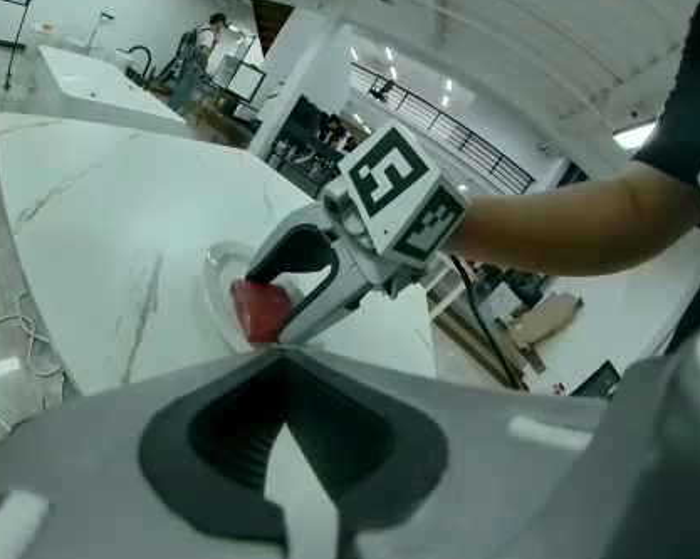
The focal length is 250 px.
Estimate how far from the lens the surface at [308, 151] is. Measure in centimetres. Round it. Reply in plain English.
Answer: In camera coordinates, the surface at [308, 151] has a depth of 339 centimetres.
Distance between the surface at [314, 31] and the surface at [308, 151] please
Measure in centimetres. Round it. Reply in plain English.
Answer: Measured point to point, the surface at [314, 31] and the surface at [308, 151] are 225 centimetres apart.
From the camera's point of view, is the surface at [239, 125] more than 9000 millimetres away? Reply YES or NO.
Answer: NO
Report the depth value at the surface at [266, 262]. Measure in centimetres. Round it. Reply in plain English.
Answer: In camera coordinates, the surface at [266, 262] has a depth of 24 centimetres.
